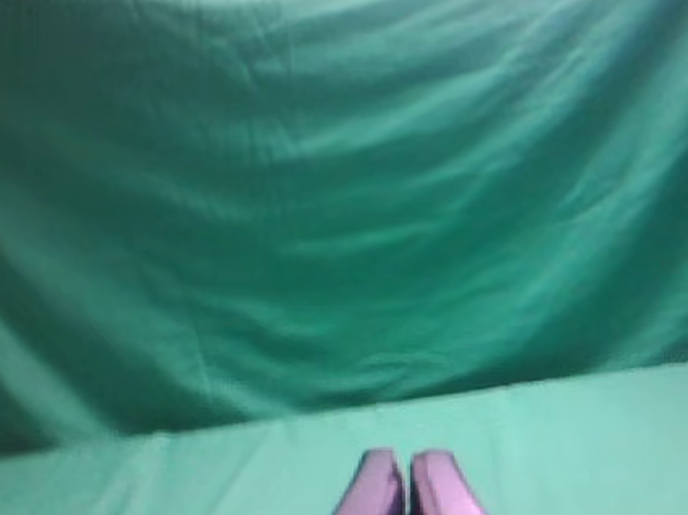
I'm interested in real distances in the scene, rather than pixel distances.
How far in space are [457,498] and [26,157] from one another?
81.0 cm

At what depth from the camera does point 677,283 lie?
2.327 ft

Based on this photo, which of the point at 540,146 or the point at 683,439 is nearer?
the point at 683,439

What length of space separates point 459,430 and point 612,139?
0.29 meters

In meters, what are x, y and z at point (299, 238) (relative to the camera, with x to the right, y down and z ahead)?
(-0.044, -0.019, 0.789)

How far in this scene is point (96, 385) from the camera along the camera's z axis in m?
0.88

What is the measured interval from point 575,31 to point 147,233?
0.46m

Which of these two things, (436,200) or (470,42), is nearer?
(470,42)

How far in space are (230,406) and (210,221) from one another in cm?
20.1

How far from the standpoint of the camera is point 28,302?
2.842ft

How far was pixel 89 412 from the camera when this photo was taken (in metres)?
0.89

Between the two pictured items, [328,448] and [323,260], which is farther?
[323,260]

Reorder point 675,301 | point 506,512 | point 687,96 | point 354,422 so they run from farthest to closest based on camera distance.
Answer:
point 354,422, point 675,301, point 687,96, point 506,512

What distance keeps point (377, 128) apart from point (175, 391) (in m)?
0.36

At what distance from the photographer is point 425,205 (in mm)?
749

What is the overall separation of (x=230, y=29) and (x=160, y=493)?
41.9 centimetres

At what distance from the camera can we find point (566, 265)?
726mm

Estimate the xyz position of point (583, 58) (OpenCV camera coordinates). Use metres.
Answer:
(0.207, -0.172, 0.676)

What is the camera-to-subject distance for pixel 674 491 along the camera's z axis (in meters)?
0.51

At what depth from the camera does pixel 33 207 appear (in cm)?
84.5

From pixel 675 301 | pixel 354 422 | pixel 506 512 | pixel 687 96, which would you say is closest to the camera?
pixel 506 512

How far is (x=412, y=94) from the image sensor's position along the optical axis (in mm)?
716

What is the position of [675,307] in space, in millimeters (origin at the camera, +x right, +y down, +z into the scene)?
(306, 46, 711)
